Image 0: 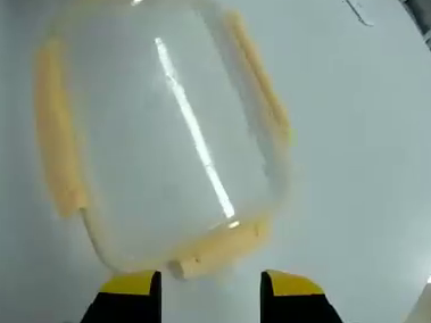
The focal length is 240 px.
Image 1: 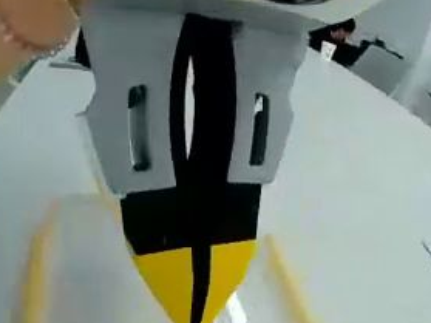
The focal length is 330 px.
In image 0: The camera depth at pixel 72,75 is 0.130m.
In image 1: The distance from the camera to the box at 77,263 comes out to 0.238m.
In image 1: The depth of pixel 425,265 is 0.334m.
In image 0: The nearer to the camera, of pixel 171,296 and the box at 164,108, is pixel 171,296.
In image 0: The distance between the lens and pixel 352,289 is 0.175m.
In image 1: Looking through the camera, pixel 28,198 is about 0.284m away.
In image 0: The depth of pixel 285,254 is 0.157m.
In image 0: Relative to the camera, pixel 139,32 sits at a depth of 0.153m.
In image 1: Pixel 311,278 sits 0.281m from the camera.
